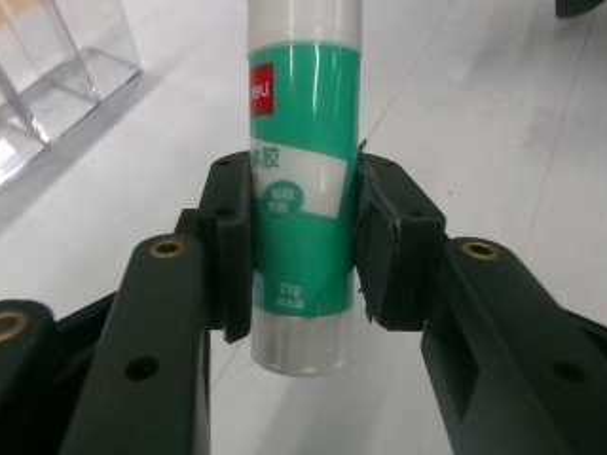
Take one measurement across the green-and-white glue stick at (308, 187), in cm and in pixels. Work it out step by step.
Actual span ≈ 2.2 cm
Opposite edges: (255, 187), (353, 187)
Span in the image = 353 - 255 = 98 px
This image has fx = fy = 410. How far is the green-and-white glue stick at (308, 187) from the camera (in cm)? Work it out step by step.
Depth = focal length * actual span / span in the image = 410 * 2.2 / 98 = 9.2 cm
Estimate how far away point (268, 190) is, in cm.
9.3
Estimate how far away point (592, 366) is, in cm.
5.3
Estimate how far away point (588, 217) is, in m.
0.20
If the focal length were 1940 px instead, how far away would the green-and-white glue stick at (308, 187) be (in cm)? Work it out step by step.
Depth = focal length * actual span / span in the image = 1940 * 2.2 / 98 = 43.6 cm
